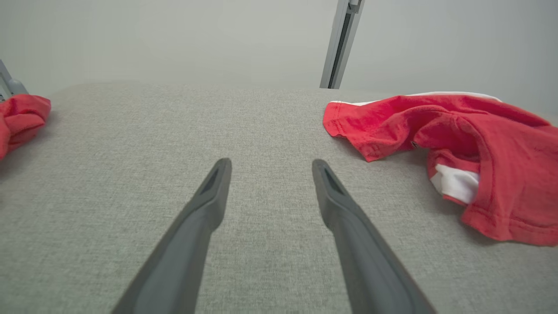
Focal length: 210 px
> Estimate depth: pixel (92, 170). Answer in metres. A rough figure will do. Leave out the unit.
0.19
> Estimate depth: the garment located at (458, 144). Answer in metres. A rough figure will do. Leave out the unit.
0.19
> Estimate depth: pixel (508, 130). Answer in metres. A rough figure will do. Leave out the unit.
0.16
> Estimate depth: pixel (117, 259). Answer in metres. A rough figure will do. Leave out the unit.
0.14
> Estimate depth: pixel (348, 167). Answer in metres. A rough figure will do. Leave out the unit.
0.22
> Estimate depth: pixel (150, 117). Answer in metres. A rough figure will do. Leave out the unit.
0.27
